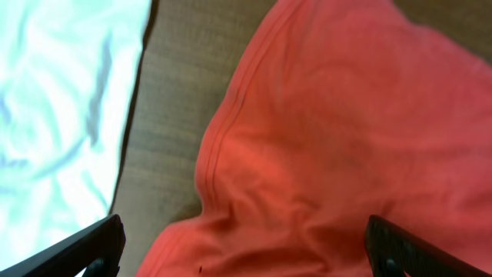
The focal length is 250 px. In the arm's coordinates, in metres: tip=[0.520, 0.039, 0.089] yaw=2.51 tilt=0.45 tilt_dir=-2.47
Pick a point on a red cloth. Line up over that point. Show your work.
Red cloth: at (347, 138)
Where the gripper would land: (228, 180)
Offset right in the image ~ 0.094 m
Offset up in the image ~ 0.032 m
Image right, in the arm's axes = (cos(yaw), sin(yaw)) = (cos(2.51), sin(2.51)) = (-0.807, 0.590)
Image up, in the arm's axes = (-sin(yaw), cos(yaw)) = (-0.590, -0.807)
Move = offset right * image right + offset up * image up = 0.094 * (-0.807, 0.590) + 0.032 * (-0.590, -0.807) = (-0.095, 0.030) m
Target = tip + move = (0.520, 0.039) + (-0.095, 0.030) = (0.425, 0.069) m
Length of the move = sqrt((-0.095)**2 + 0.030**2) = 0.100 m
Lined up before moving (within 0.02 m)? 0.100 >= 0.02, so no
